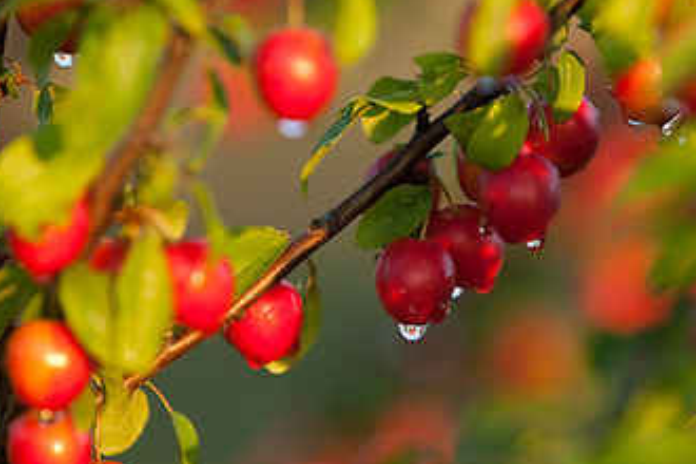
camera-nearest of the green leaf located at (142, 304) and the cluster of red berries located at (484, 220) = The green leaf.
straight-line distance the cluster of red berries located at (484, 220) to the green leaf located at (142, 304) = 171 millimeters.
